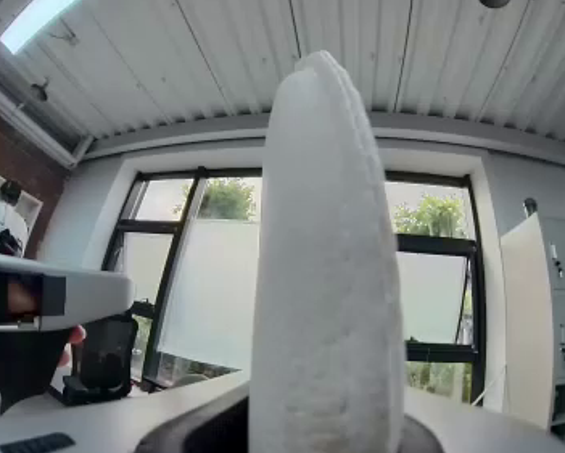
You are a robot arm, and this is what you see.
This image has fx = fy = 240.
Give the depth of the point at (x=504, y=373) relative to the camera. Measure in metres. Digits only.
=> 0.98
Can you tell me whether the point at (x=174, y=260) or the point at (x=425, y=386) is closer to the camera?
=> point at (x=425, y=386)
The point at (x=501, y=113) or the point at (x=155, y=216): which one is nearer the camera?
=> point at (x=501, y=113)
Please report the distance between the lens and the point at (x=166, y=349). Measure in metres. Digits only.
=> 1.87
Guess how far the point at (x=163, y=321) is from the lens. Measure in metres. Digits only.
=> 1.90
